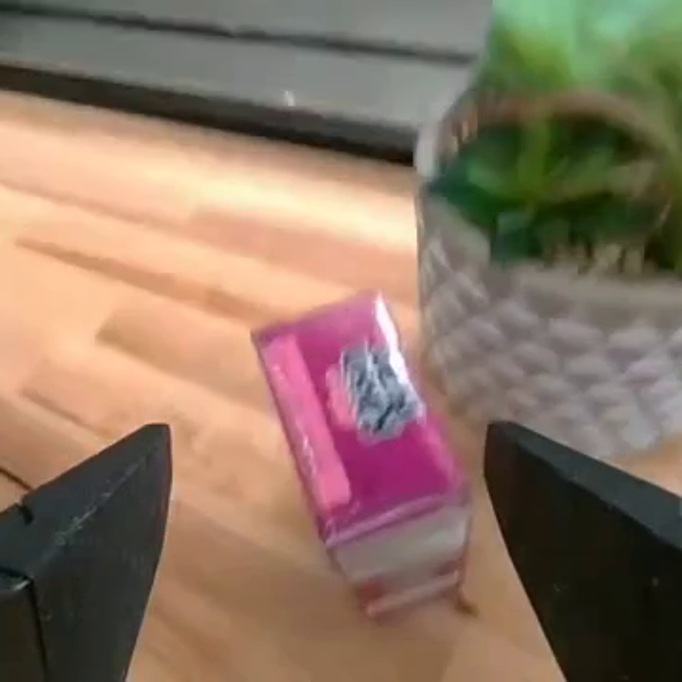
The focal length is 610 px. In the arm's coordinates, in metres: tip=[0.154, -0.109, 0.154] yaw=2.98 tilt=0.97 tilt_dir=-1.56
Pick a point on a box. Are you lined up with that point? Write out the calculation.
Box: pixel (364, 446)
Where the gripper would land, going straight down: (365, 540)
Gap right in the picture ~ 0.002 m
Gap up in the picture ~ 0.023 m
Picture right, in the arm's axes = (cos(yaw), sin(yaw)) = (cos(2.98), sin(2.98)) = (-0.987, 0.161)
Picture up, in the arm's axes = (-sin(yaw), cos(yaw)) = (-0.161, -0.987)
Move = gap right * picture right + gap up * picture up = 0.002 * (-0.987, 0.161) + 0.023 * (-0.161, -0.987) = (-0.006, -0.022) m
Goal = tip + move = (0.154, -0.109) + (-0.006, -0.022) = (0.148, -0.131) m
Distance to move = sqrt((-0.006)**2 + (-0.022)**2) = 0.023 m
Lined up (within 0.02 m)? 0.023 >= 0.02, so no
